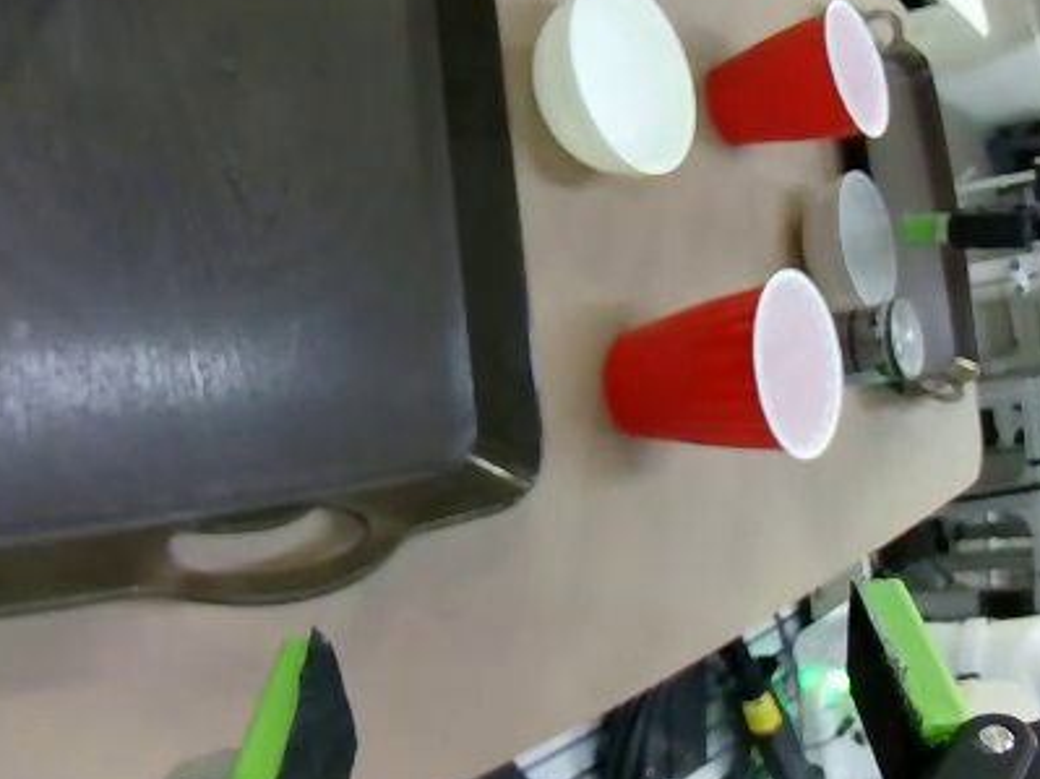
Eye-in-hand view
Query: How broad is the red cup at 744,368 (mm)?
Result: Edge to edge, the red cup at 744,368 spans 76 mm.
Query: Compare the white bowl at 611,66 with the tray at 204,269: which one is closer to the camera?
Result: Of the white bowl at 611,66 and the tray at 204,269, the camera is closer to the tray.
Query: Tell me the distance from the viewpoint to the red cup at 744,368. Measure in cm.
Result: In camera coordinates, the red cup at 744,368 has a depth of 45.1 cm.
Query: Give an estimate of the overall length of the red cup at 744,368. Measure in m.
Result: End to end, the red cup at 744,368 spans about 0.130 m.
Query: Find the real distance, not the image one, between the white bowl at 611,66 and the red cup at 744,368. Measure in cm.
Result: The direct distance between the white bowl at 611,66 and the red cup at 744,368 works out to 17.1 cm.
